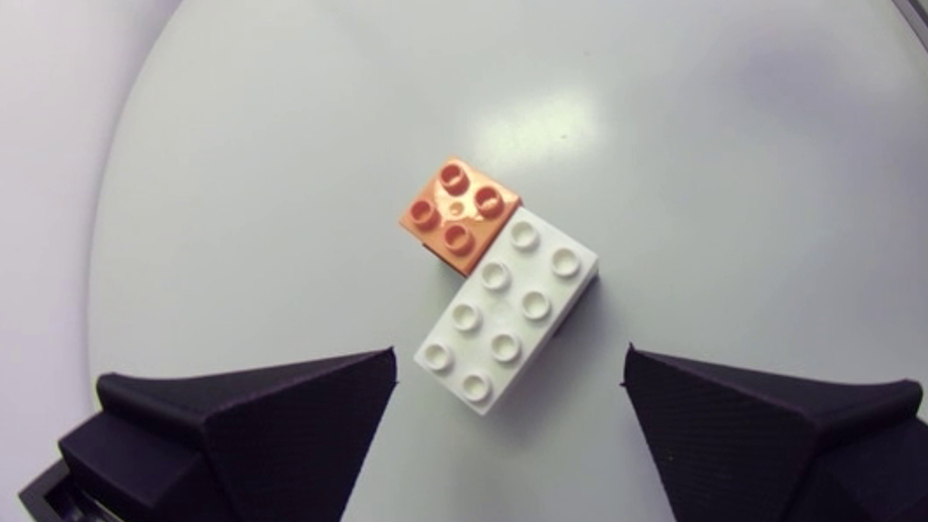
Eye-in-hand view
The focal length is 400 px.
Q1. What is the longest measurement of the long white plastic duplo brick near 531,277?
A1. 2.4 in

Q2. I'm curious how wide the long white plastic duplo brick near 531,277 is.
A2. 1.3 in

